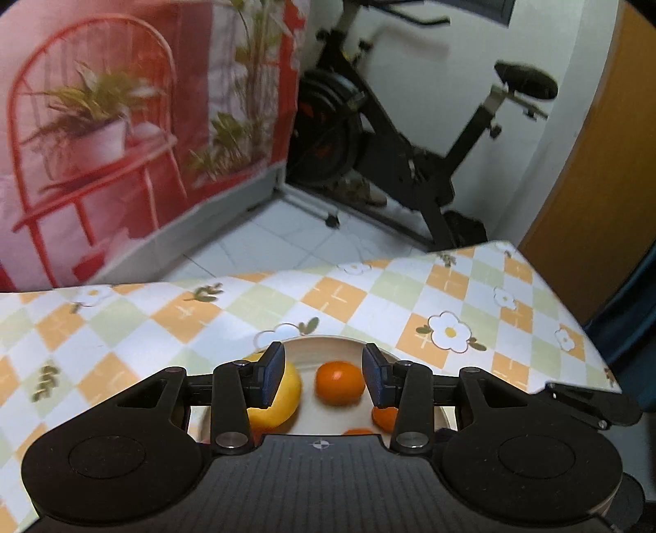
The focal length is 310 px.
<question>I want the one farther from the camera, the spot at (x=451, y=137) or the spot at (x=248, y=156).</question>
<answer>The spot at (x=451, y=137).</answer>
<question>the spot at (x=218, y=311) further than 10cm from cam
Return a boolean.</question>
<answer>True</answer>
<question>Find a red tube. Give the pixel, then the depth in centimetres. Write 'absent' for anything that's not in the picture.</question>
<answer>absent</answer>
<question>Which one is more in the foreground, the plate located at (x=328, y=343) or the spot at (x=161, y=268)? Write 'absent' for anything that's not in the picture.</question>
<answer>The plate located at (x=328, y=343).</answer>
